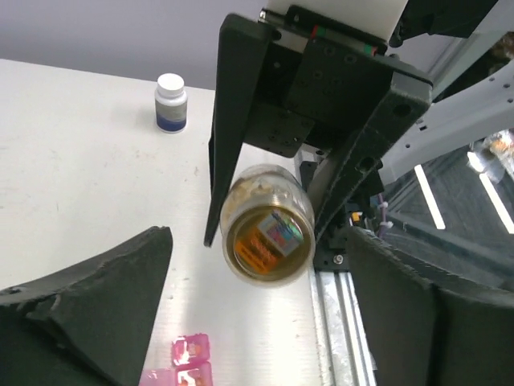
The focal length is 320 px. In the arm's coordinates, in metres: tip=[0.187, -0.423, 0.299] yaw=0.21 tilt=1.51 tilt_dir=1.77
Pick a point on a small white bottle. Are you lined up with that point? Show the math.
Small white bottle: at (170, 92)
Spot straight below the gripper: (257, 234)
Error right in the picture ≈ -0.101 m
Error up in the picture ≈ 0.326 m
Picture right, in the arm's axes = (cos(yaw), sin(yaw)) = (cos(0.21), sin(0.21)) = (0.978, 0.208)
Picture up, in the arm's axes = (-sin(yaw), cos(yaw)) = (-0.208, 0.978)
Move = error right · picture right + error up · picture up = -0.101 · (0.978, 0.208) + 0.326 · (-0.208, 0.978) = (-0.167, 0.298) m
Target = tip + move = (0.187, -0.423) + (-0.167, 0.298) = (0.020, -0.125) m
Distance to move = √((-0.167)² + 0.298²) = 0.342 m
Lined up (within 0.02 m)? 0.342 ≥ 0.02, so no
